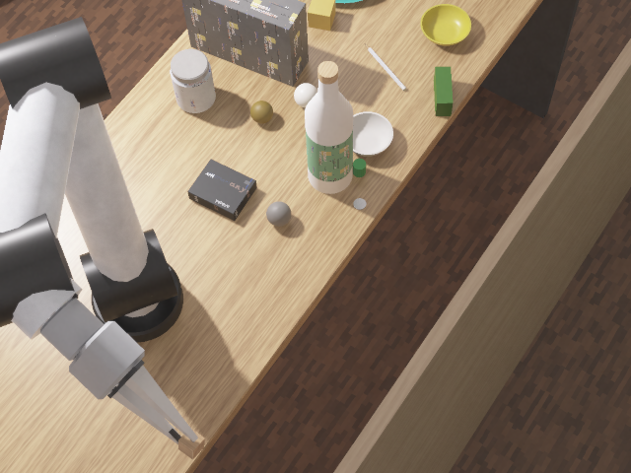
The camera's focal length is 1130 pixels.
Input: From this vantage point, how far off is the box at 222,189?
[A] 1.89 metres
[B] 0.96 metres
Output: [A]
Input: Give the depth of the jar at 192,81 relative to the camera.
[A] 4.04 metres
[B] 1.91 metres
[C] 8.54 metres
Output: [B]
Input: How far back from the lens is the block at 443,91?
[A] 1.96 metres
[B] 3.48 metres
Output: [A]
